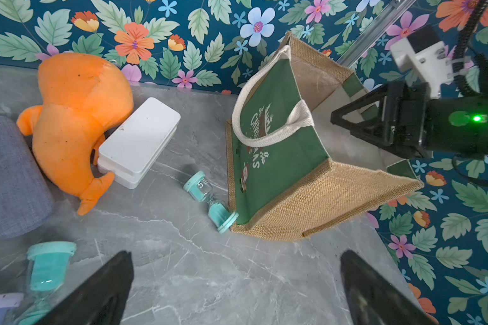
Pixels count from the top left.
> what depth is the teal hourglass at <211, 202> at
[inches] A rough figure will do. Digits only.
15
> Relative to my fingertips, how far to the side is the teal hourglass at <211, 202> (inches)? A rough figure will do. Digits only. Positive means right.
-2
